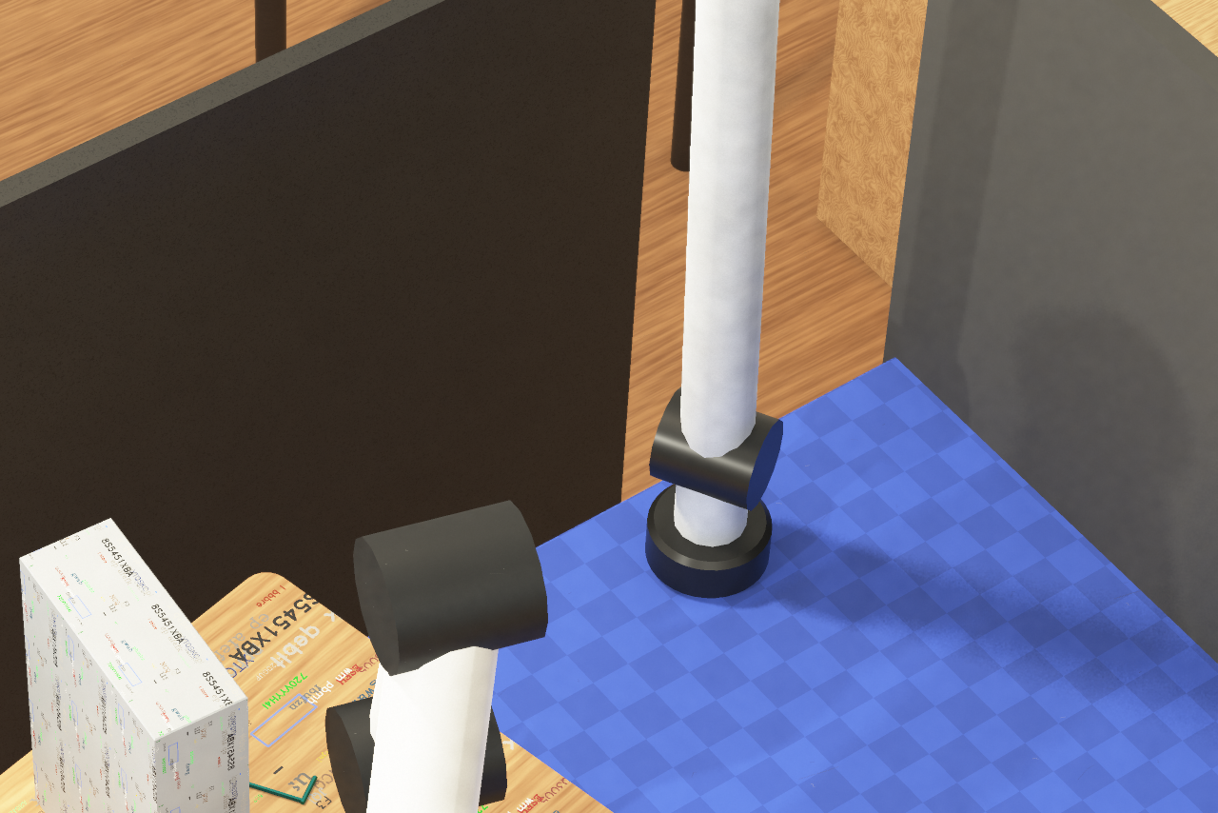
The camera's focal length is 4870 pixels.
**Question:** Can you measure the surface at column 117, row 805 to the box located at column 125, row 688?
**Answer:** 0.11 metres

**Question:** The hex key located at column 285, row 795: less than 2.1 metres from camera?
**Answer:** no

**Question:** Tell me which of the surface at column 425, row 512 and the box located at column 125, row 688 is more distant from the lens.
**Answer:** the surface at column 425, row 512

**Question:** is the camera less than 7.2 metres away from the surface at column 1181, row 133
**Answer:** yes

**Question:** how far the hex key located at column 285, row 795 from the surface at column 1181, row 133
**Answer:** 0.68 metres

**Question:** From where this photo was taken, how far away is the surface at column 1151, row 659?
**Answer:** 3.11 metres

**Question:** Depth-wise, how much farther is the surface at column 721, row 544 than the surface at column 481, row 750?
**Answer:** 0.43 metres

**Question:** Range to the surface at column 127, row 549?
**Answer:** 2.83 metres

